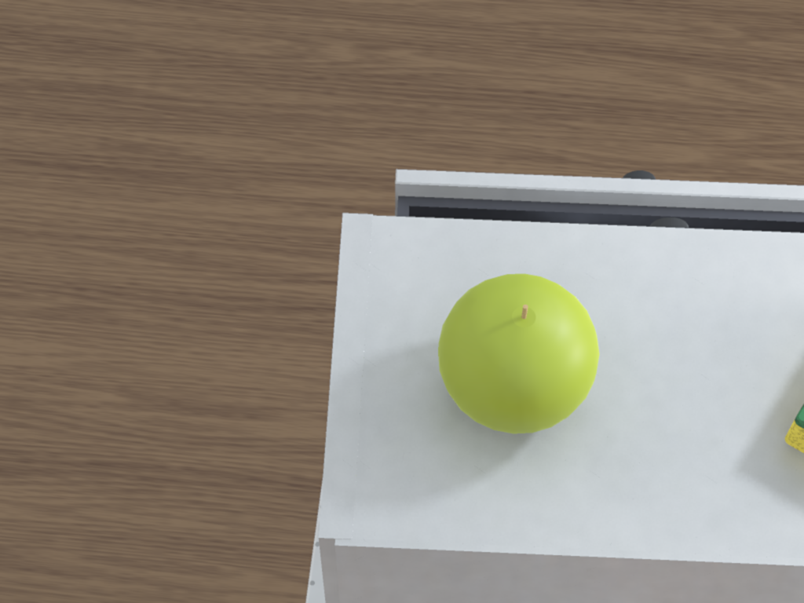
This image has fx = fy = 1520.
Q: Given point 547,47 and point 769,400, return the one closer to the camera. Answer in JSON.
A: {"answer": "point 769,400"}
Q: Range to point 585,172 in feet? A rough figure will do. Answer in JSON.
A: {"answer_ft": 8}
Q: Is the camera more than 3 ft away from point 374,497? Answer in JSON.
A: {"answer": false}
Q: How do point 185,582 and point 467,213 compare, which is closer to the camera? Answer in JSON.
A: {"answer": "point 467,213"}
Q: Tell me how far into the scene point 319,437 sits, measured from the camera. Measure in feet. A rough figure will do. Answer in JSON.
A: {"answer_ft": 7}
Q: How much distance lies between point 374,497 and point 185,582, point to point in feet? A rough figure will do. Answer in JSON.
A: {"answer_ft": 5}
